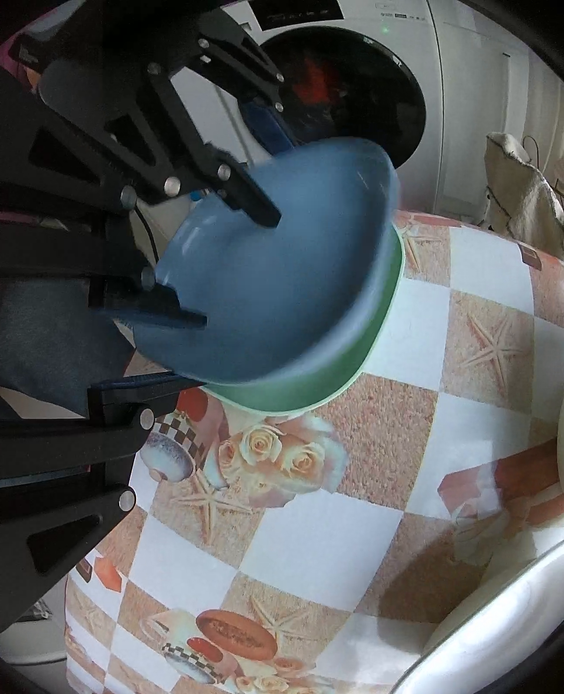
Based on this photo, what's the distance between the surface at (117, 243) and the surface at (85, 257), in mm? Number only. 15
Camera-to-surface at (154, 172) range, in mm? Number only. 64
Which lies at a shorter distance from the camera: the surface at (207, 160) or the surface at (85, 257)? surface at (85, 257)
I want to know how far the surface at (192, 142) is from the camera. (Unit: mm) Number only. 72
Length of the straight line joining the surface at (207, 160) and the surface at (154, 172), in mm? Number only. 24
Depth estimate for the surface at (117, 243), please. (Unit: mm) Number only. 60
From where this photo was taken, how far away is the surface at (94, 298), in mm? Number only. 58
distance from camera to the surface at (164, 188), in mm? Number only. 69
